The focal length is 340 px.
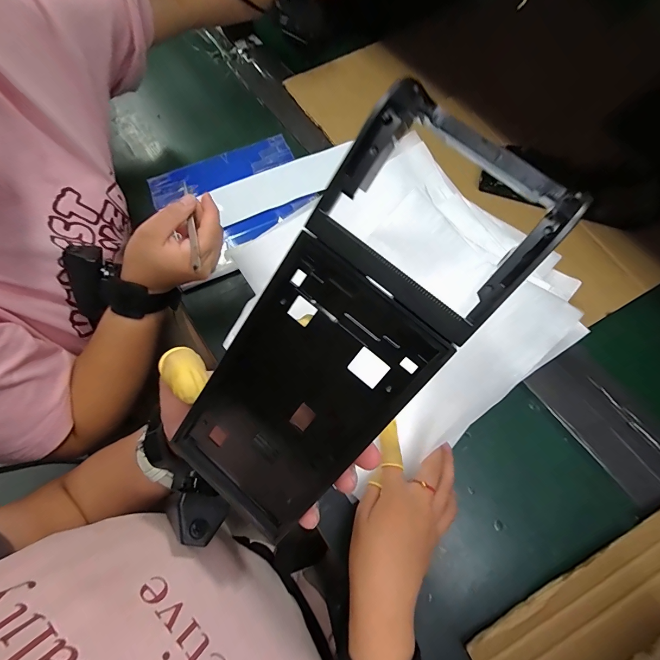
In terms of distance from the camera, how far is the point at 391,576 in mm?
259

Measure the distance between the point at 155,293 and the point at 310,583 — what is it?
0.360 meters

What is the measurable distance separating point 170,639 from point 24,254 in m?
0.339

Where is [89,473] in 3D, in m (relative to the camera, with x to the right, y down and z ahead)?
(-0.218, 0.130, 0.306)

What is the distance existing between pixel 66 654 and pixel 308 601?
0.271 meters

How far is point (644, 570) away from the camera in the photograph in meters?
0.295

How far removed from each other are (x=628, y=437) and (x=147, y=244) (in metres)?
0.502

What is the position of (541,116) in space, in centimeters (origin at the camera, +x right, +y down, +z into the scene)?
(40.0, -40.4, 63.7)

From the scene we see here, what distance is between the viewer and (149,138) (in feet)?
1.701

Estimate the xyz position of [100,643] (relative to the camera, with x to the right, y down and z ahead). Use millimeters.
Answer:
(-114, 155, 167)

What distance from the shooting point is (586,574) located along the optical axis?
29.2cm

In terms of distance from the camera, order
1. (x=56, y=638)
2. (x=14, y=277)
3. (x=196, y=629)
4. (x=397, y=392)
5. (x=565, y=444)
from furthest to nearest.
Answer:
(x=565, y=444), (x=14, y=277), (x=196, y=629), (x=56, y=638), (x=397, y=392)

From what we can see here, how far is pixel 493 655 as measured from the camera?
0.280 meters

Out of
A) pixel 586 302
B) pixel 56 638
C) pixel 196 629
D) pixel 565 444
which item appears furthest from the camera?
pixel 586 302

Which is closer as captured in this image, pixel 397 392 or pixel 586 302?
pixel 397 392

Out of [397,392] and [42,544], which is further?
[42,544]

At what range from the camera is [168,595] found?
19.9 centimetres

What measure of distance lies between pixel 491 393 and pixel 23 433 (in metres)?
0.420

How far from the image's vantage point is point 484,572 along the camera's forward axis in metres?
0.311

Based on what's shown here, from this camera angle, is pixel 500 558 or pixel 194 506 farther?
pixel 500 558

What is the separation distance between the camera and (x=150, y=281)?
324mm

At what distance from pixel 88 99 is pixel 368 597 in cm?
59.0

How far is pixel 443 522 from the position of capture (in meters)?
0.298
